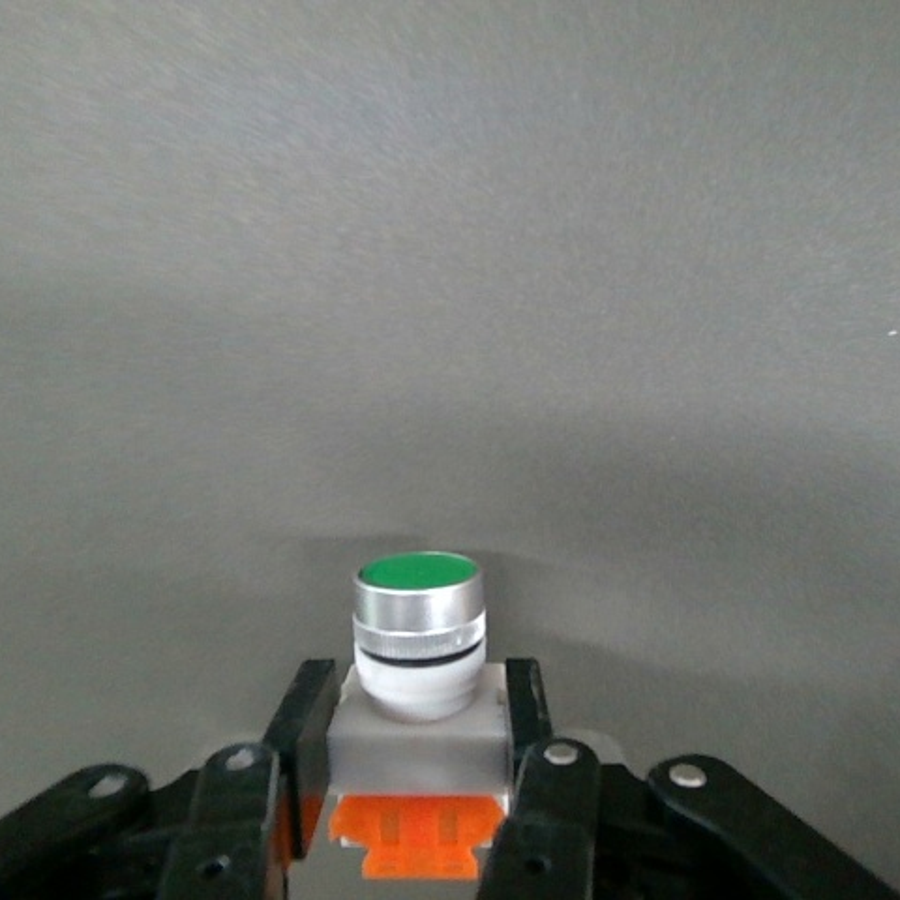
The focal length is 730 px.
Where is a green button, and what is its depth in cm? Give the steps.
Pixel: (409, 570)
Endpoints: (360, 570), (477, 570)
Span in the image = 477 - 360 = 117 px
Real span ≈ 2.5 cm
Depth = focal length · real span / span in the image = 730 · 2.5 / 117 = 15.6 cm
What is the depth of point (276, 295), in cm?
16.8
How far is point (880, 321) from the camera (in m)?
0.162
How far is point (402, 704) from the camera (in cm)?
14.1
